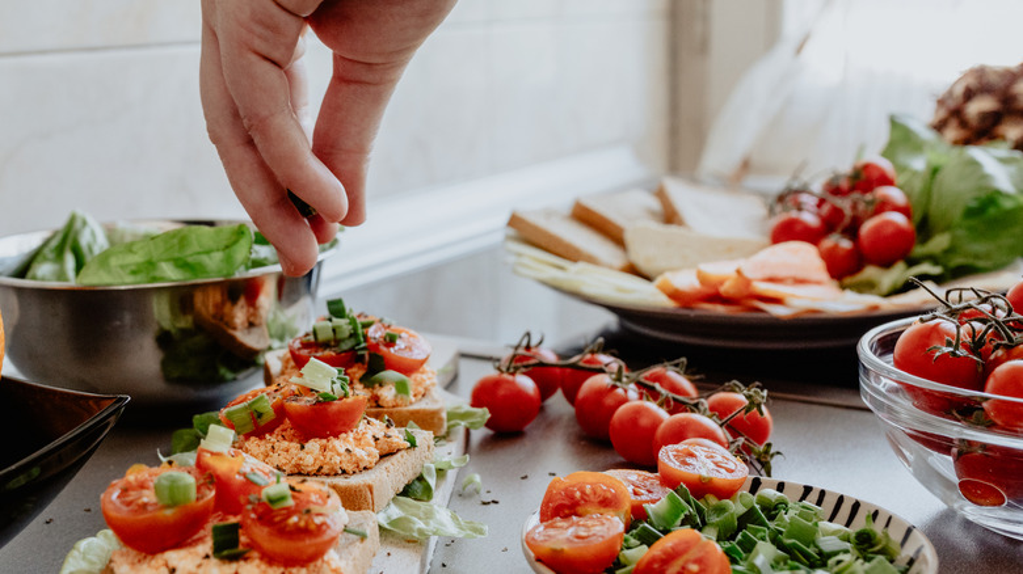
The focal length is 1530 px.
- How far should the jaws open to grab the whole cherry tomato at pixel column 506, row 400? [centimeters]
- 3.0 cm
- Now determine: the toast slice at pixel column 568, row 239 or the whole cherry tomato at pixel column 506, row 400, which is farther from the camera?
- The toast slice
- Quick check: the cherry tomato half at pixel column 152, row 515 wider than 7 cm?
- No
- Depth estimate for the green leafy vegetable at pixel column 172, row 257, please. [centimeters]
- 73.1 cm
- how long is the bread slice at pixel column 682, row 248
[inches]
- 3.5 in
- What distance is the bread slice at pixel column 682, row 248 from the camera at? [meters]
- 0.947 m
